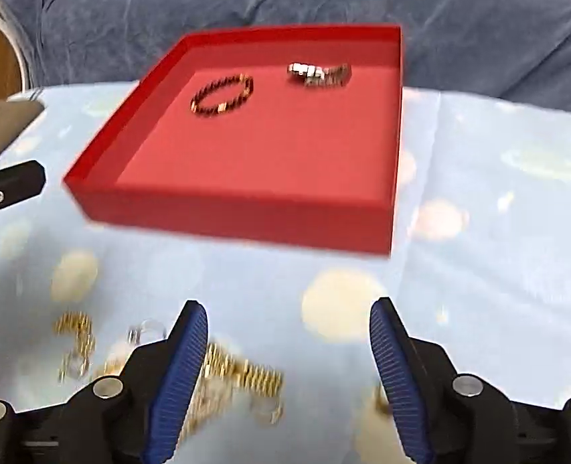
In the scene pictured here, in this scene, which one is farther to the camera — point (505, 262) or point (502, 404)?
point (505, 262)

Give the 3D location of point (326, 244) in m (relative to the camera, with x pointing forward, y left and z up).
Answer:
(0.257, -0.025, -0.008)

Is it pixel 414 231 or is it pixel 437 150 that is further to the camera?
pixel 437 150

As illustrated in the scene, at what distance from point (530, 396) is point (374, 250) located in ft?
0.43

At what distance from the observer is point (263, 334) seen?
9.31 inches

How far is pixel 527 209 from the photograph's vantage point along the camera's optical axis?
0.25 m

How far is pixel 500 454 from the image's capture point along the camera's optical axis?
5.7 cm

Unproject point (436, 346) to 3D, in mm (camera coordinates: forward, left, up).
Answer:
(100, -39, -30)

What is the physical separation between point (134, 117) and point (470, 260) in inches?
12.16

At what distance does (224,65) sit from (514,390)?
1.372 ft

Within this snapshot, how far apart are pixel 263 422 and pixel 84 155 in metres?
0.24

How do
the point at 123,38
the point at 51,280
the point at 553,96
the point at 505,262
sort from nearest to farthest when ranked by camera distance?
the point at 505,262, the point at 51,280, the point at 553,96, the point at 123,38

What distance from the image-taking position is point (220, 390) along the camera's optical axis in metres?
0.22

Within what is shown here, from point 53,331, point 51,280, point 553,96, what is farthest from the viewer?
point 553,96

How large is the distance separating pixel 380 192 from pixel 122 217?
0.19 meters

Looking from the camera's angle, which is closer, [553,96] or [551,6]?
[551,6]

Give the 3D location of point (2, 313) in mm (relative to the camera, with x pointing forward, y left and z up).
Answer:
(272, 228, -70)

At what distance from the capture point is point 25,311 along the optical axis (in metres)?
0.27

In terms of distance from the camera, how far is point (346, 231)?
0.24 m

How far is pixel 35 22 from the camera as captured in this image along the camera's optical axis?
940 mm

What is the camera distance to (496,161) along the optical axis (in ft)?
0.94

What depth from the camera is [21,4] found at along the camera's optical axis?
90.1 cm

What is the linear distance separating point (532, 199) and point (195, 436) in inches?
10.59
